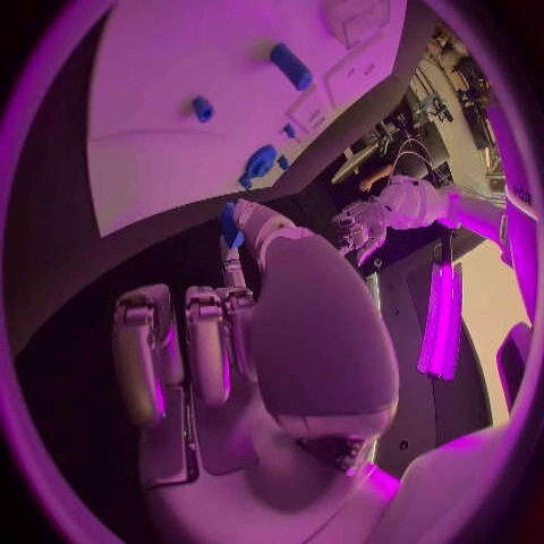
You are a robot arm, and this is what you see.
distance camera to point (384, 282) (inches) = 82.1
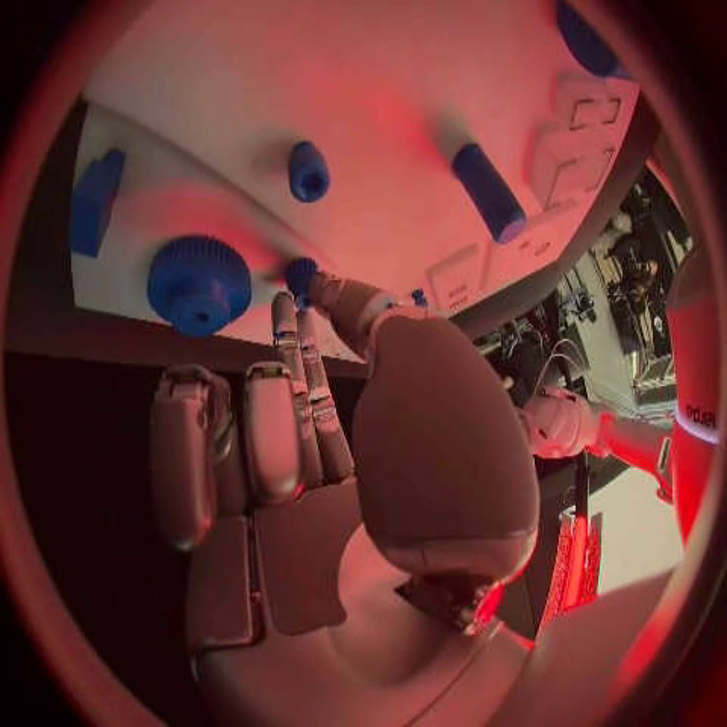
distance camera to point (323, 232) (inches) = 3.7
